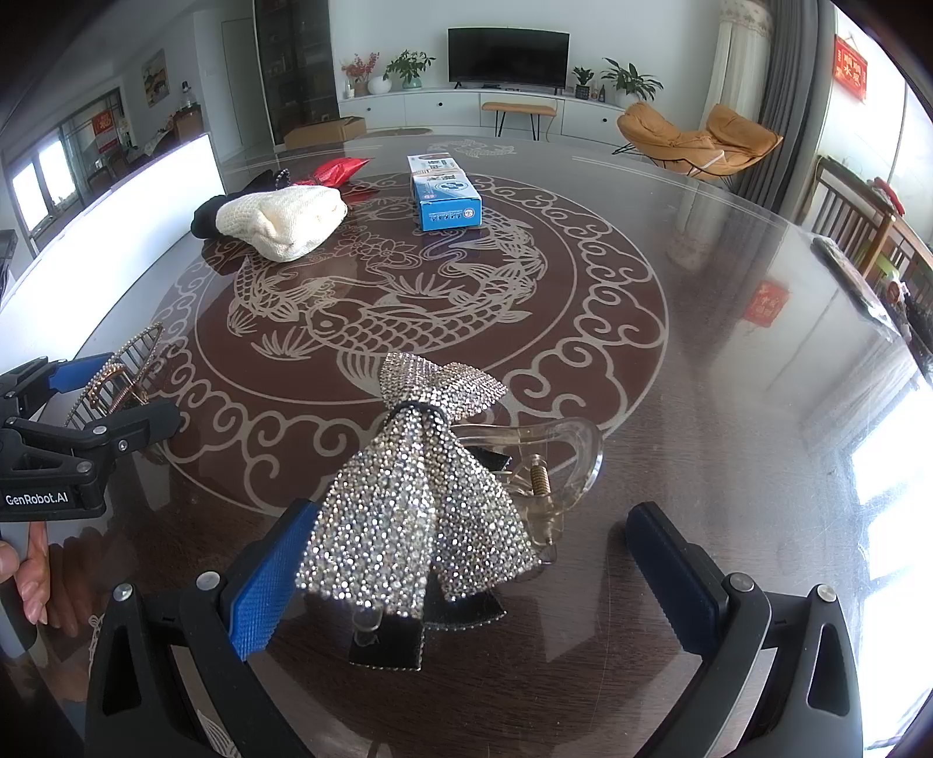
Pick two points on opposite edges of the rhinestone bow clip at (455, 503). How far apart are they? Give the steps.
True span ≈ 4.2 cm
Opposite edges: (347, 463), (524, 529)
Apparent span = √((524 - 347)² + (529 - 463)²) = 189 px
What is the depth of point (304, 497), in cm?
11.6
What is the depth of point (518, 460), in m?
0.12
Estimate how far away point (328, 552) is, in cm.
6.3
